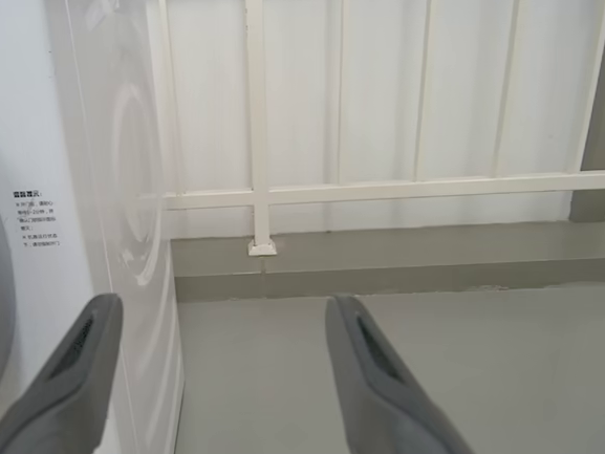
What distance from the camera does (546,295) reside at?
1350 mm

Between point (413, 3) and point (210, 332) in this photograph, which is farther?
point (413, 3)

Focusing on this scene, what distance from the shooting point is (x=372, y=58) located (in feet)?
4.75

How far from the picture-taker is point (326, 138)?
1502 mm

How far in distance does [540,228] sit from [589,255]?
219 millimetres

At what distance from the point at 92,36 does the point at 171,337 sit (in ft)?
1.71

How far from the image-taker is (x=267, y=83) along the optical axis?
144.2 centimetres

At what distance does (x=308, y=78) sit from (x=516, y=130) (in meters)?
0.59

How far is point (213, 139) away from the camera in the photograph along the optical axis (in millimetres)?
1448

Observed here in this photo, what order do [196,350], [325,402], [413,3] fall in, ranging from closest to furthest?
[325,402]
[196,350]
[413,3]

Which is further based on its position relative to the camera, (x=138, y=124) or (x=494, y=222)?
(x=494, y=222)

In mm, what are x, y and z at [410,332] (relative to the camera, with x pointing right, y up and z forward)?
(231, -236, 1179)

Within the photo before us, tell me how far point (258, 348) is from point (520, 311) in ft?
2.03

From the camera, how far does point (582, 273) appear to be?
4.574ft

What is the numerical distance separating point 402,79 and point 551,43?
399mm

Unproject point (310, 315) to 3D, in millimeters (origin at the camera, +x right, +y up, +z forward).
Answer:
(16, -212, 1244)

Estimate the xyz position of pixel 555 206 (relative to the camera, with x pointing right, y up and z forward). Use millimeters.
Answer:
(725, 56, 1664)

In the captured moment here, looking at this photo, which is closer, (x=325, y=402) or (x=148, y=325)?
(x=148, y=325)

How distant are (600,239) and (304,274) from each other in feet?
2.61

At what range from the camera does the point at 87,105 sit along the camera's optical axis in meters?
0.42

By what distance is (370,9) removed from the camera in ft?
4.65

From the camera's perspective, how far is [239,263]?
1368mm

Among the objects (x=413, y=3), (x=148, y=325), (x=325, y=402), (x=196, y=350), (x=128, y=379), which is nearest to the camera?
(x=128, y=379)
